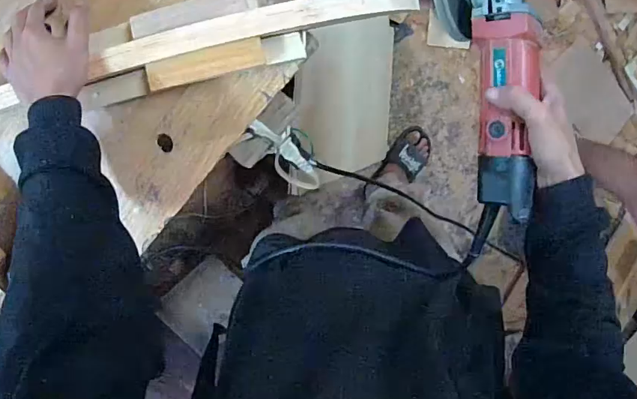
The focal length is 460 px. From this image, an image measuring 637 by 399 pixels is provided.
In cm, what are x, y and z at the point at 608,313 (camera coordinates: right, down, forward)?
(26.1, 10.6, 34.8)

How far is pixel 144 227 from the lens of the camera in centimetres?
47.8

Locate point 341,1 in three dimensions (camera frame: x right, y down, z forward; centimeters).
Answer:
(2.1, -17.6, 38.5)

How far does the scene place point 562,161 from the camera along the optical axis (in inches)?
14.44

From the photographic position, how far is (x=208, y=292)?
0.988 meters

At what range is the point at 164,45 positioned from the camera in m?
0.389

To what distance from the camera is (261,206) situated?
1250mm

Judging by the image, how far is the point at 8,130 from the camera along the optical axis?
0.448 metres

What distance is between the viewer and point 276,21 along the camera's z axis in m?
0.387

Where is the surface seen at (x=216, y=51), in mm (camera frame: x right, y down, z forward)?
(-94, -135, 401)

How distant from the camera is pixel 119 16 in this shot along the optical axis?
420 mm

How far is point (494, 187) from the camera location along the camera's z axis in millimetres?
409
